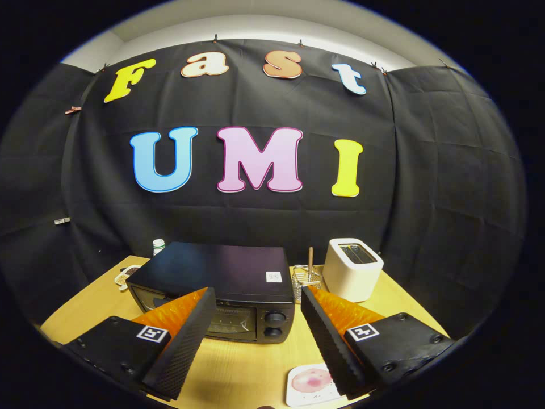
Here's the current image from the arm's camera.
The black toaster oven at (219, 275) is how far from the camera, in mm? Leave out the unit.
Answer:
302
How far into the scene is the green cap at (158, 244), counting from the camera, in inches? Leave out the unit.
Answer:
21.3
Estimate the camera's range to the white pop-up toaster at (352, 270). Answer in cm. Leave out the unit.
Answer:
40.8
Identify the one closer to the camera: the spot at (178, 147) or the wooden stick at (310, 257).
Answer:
wooden stick at (310, 257)
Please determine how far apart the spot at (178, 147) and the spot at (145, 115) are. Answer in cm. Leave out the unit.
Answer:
29.0
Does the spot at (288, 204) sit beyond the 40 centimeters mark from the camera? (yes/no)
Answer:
Yes
